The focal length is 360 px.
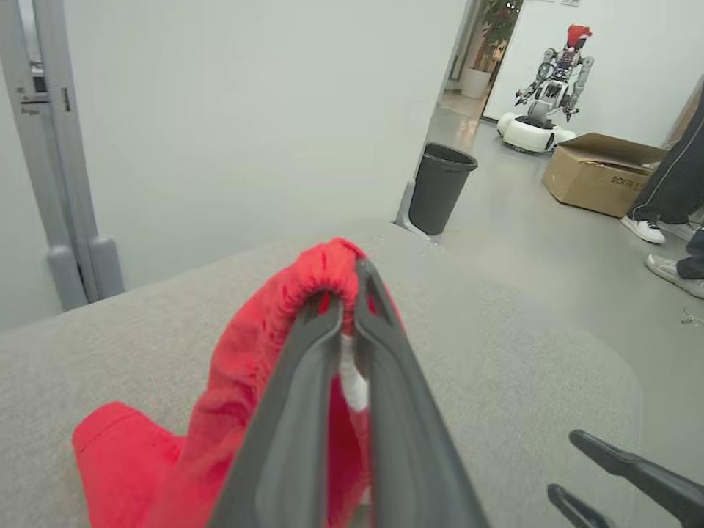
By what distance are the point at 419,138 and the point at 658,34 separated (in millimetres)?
3179

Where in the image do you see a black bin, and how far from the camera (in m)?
(439, 186), 1.309 m

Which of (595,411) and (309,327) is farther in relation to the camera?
(595,411)

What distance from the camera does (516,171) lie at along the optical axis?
2.618m

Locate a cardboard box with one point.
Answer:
[601, 172]

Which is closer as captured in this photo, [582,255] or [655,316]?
[655,316]

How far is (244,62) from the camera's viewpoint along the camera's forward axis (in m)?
0.664

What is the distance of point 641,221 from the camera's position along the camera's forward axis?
80.04 inches

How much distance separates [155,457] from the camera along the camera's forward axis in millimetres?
220

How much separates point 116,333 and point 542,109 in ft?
11.784

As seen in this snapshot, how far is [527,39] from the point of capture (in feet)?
11.695

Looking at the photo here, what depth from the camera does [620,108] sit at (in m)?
3.162

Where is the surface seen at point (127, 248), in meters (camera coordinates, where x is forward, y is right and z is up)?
(0.696, -0.452, 0.031)

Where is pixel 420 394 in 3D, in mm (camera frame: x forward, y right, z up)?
(65, 12, -23)

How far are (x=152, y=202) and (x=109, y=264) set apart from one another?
0.147 m

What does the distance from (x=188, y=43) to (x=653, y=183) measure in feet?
7.859

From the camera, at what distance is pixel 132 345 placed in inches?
12.58

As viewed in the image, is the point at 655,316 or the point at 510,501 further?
the point at 655,316

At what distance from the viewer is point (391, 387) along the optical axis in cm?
6.7
